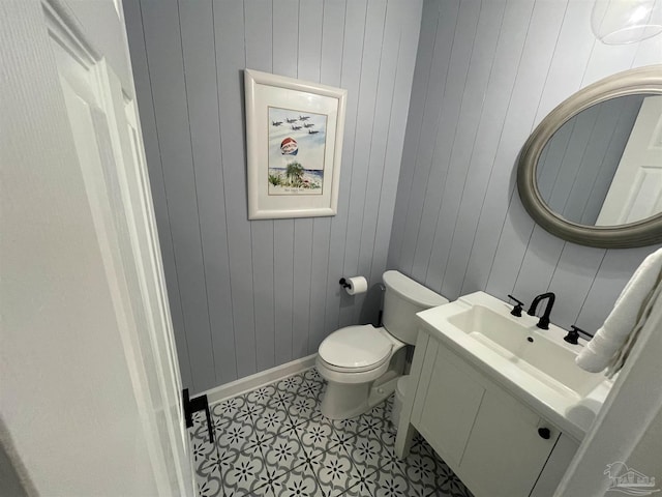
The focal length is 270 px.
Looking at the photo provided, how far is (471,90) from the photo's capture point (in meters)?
1.32

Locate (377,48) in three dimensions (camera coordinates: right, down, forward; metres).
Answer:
(0.24, -1.05, 1.40)

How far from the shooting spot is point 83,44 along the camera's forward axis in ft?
0.80

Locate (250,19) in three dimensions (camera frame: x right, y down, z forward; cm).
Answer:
(-33, -95, 111)

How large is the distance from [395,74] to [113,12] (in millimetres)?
1453

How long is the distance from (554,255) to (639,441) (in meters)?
0.84

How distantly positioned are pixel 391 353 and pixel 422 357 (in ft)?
1.23

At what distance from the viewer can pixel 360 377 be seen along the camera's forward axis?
138 cm

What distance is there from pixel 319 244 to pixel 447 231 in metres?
0.74

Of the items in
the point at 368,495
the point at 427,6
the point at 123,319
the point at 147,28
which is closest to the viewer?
the point at 123,319

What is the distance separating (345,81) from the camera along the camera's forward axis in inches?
54.4

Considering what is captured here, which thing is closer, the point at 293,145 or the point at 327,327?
the point at 293,145

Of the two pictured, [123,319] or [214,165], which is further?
[214,165]

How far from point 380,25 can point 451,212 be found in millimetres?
1037

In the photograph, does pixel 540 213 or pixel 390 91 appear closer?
pixel 540 213

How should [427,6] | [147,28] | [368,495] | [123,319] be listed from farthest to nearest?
[427,6], [368,495], [147,28], [123,319]

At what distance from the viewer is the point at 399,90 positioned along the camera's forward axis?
5.10 feet

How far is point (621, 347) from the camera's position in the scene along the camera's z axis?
2.15 feet

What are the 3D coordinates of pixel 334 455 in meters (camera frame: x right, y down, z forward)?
(0.02, 1.06, 1.37)

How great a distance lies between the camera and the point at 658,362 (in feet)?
1.39

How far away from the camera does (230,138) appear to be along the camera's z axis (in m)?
1.22

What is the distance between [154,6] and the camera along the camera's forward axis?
964 millimetres

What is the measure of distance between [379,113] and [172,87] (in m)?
1.04
